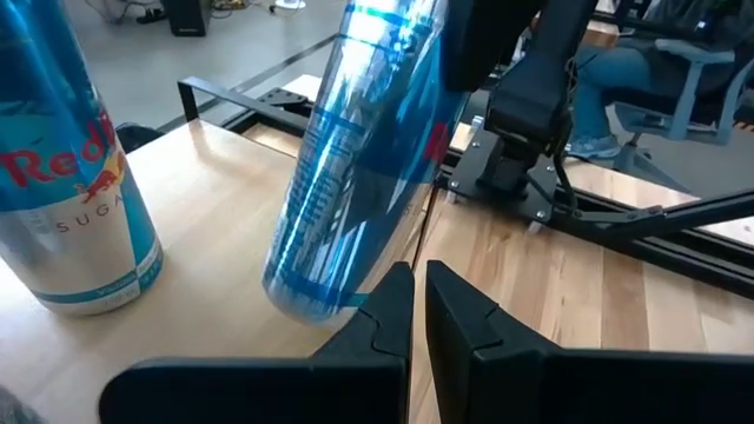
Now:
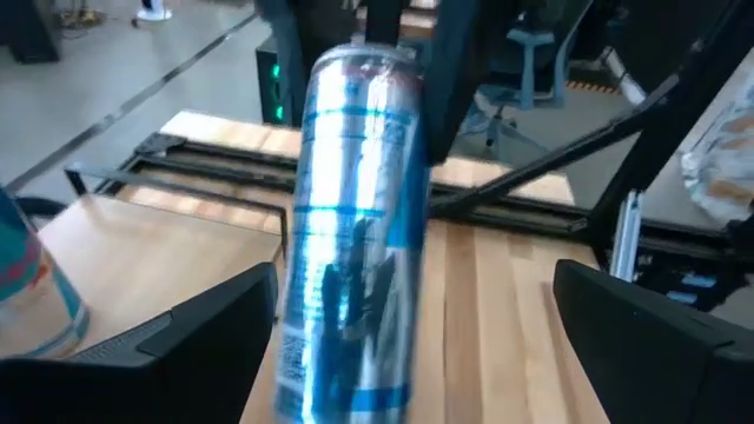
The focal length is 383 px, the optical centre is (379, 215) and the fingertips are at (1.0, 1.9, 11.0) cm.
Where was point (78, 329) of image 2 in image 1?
[142, 278]
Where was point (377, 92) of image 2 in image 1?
out of view
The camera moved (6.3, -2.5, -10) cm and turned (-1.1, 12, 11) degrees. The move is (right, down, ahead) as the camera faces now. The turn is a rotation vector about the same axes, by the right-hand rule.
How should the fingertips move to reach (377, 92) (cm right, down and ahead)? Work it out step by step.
Same point in image 1: out of view, so can't triangulate
Estimated depth ≈ 13.7 cm
Right of the camera = (x − centre x) × depth ÷ focal length = (377 − 379) × 13.7 ÷ 383 = -0.1 cm
Down from the camera = (y − centre y) × depth ÷ focal length = (92 − 215) × 13.7 ÷ 383 = -4.4 cm
From the fingertips = (right, down, depth) − fingertips = (-0.1, -4.4, 13.7) − (1.0, 1.9, 11.0) = (-1.1, -6.3, 2.7) cm
Between the fingers? no
